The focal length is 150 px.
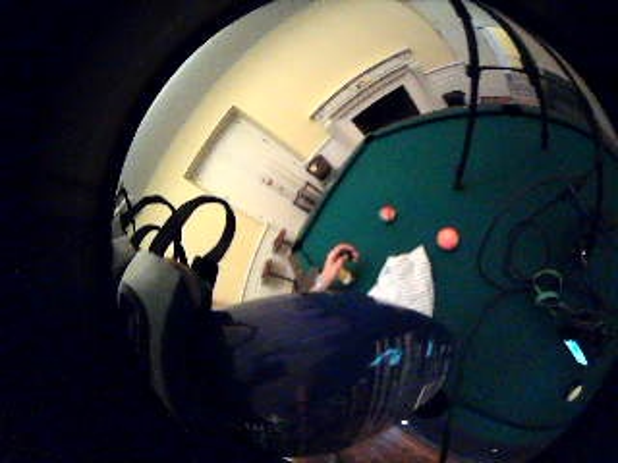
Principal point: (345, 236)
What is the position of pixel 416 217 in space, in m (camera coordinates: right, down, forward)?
(0.245, -0.069, 0.480)

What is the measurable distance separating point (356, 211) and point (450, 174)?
478mm

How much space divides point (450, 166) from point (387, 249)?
1.326 feet

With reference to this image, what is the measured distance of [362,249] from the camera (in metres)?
0.608

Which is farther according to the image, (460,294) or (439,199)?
(439,199)

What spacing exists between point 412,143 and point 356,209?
0.486 metres

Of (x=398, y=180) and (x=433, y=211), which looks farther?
(x=398, y=180)

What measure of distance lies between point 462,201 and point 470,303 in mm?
298

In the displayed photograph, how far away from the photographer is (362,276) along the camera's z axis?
0.540m

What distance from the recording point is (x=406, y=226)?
49.4cm

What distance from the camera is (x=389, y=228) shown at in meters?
0.550

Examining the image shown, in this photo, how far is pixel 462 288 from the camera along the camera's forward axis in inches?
11.13

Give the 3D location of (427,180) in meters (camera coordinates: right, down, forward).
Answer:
(0.319, -0.222, 0.504)

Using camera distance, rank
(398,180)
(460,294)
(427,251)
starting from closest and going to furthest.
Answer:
(460,294) → (427,251) → (398,180)

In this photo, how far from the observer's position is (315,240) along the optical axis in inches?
37.90

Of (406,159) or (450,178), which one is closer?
(450,178)

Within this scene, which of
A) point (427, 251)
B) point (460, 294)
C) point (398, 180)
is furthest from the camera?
point (398, 180)

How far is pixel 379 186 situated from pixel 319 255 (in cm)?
50.4

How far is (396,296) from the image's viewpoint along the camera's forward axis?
1.161 ft

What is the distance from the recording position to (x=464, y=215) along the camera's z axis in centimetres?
34.9

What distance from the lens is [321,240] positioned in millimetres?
900

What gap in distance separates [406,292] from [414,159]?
608 millimetres

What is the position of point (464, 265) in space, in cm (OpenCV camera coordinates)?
(30.0, 7.2, 30.2)
